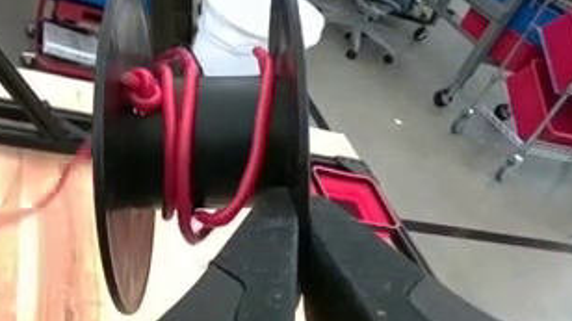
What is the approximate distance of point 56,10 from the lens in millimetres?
2167

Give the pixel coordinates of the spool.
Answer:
[203, 140]

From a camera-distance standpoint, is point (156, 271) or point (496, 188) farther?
point (496, 188)

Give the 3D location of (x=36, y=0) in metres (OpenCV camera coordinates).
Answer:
(-1.136, -0.724, 2.600)

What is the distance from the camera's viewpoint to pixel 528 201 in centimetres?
326.3

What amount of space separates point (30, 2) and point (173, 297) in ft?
7.693

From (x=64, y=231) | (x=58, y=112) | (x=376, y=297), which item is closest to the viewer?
(x=376, y=297)

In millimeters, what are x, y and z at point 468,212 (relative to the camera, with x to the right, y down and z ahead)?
(845, 236, 2889)

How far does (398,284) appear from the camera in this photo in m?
0.072

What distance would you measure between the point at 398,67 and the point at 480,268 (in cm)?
183.0

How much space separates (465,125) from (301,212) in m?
3.764

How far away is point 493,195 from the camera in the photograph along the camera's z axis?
3120 millimetres

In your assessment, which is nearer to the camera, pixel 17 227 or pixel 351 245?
pixel 351 245

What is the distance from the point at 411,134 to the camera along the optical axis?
3.288 m

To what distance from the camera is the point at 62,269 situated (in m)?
0.618

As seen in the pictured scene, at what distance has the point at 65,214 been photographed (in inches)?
26.74

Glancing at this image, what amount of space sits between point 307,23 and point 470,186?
57.45 inches

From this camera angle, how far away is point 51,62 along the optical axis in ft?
7.284
